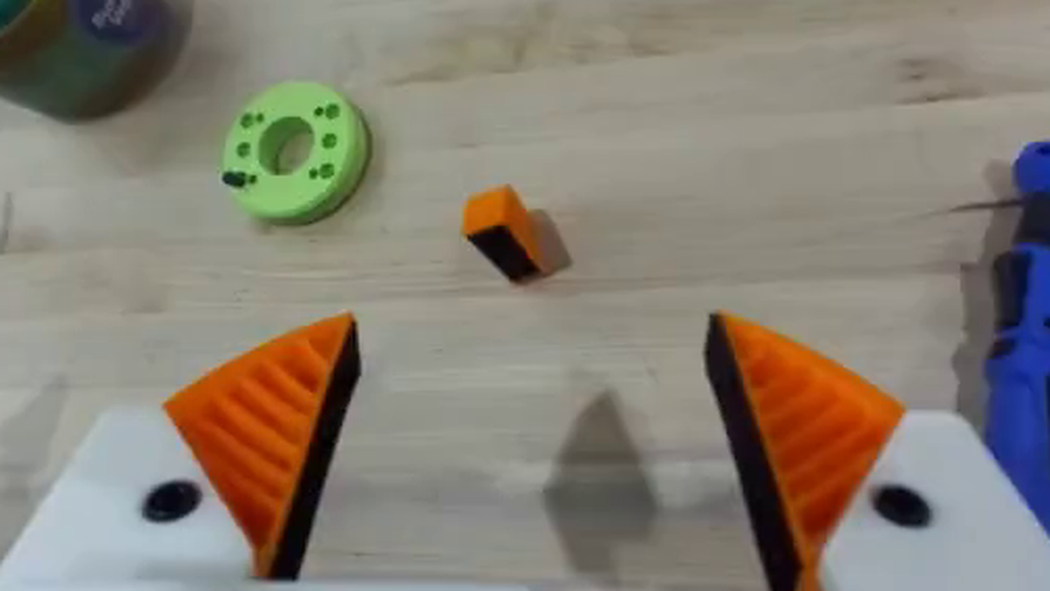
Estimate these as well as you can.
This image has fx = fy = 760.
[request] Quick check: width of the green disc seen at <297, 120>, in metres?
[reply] roughly 0.088 m
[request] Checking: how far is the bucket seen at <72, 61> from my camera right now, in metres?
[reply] roughly 0.465 m
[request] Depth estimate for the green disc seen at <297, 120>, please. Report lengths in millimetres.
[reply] roughly 462 mm
